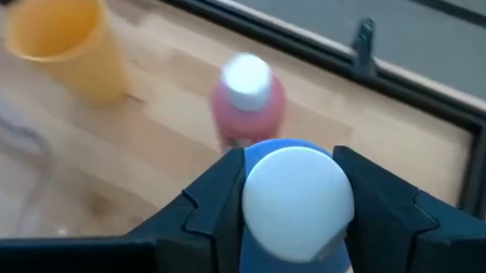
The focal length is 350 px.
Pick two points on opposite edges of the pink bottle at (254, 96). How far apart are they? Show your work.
Actual span ≈ 4.7 cm
Endpoints: (212, 108), (282, 89)
Span in the image = √((282 − 212)² + (108 − 89)²) = 73 px
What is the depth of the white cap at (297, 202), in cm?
7.9
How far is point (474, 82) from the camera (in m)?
1.412
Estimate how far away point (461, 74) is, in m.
1.430
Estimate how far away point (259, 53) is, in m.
0.410
